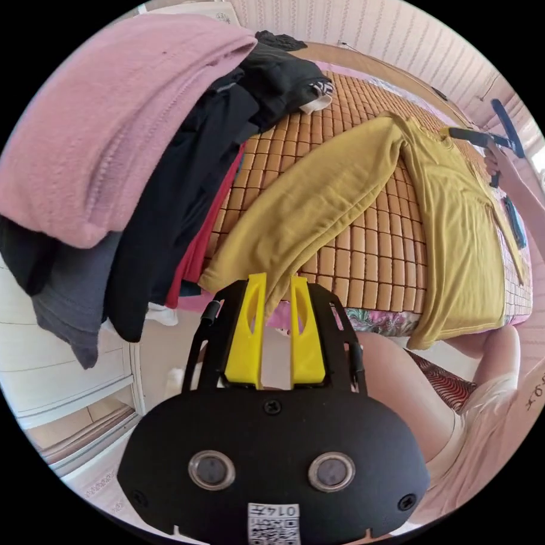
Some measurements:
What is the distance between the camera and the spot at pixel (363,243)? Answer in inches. Somewhere near 7.3 inches.
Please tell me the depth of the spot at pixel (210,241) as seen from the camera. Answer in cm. Somewhere near 19.5 centimeters.
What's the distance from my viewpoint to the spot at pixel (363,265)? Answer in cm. It's about 18.3 centimeters away.
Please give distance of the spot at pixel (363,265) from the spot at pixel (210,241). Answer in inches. Estimated: 7.3 inches.
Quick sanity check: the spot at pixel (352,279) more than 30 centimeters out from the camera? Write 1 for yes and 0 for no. 0
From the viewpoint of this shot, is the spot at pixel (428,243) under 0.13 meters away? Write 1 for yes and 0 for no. 0
